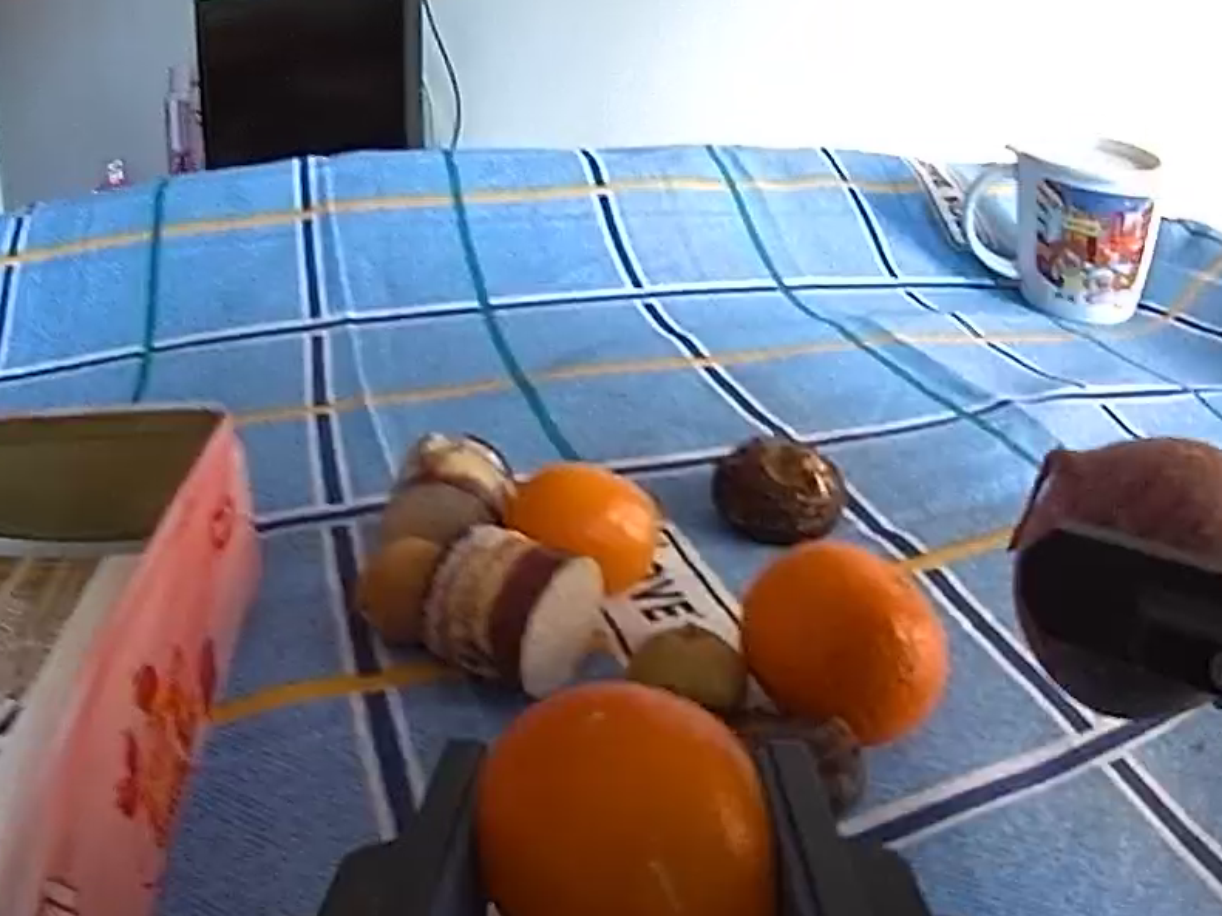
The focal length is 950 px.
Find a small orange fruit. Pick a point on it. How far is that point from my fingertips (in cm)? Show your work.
Where the fingertips would meet: pixel (621, 776), depth ≈ 13.1 cm
Small orange fruit: pixel (620, 800), depth ≈ 9.5 cm
Ahead = object depth - fingertip depth = 9.5 - 13.1 = -3.6 cm
Right of the fingertips ≈ 0.0 cm
Down from the fingertips ≈ -0.7 cm
Straight-line distance = √(ahead² + right² + down²) = √((-3.6)² + 0.0² + (-0.7)²) = 3.7 cm
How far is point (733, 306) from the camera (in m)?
0.450
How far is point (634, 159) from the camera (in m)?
0.503
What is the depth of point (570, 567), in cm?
20.5
